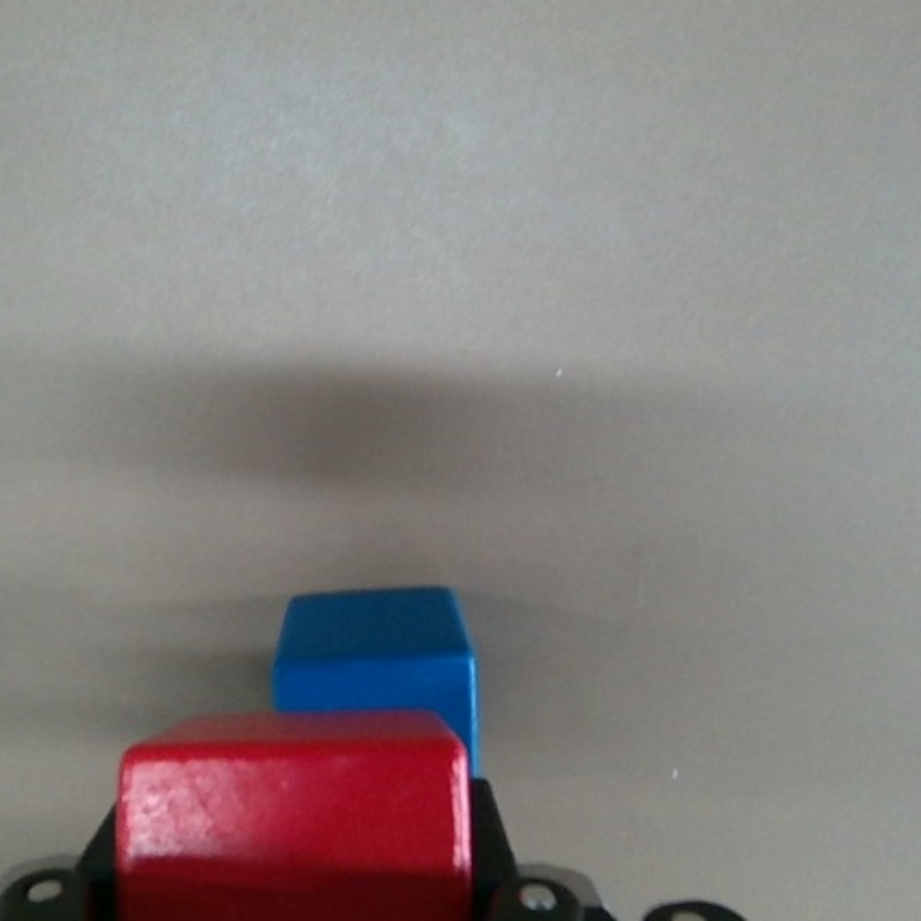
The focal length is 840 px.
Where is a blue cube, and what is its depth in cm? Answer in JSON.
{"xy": [372, 661], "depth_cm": 20.4}
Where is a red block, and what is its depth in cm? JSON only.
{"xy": [292, 861], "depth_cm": 12.0}
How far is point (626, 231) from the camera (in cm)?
22.2
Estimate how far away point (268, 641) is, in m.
0.251
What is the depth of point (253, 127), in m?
0.214
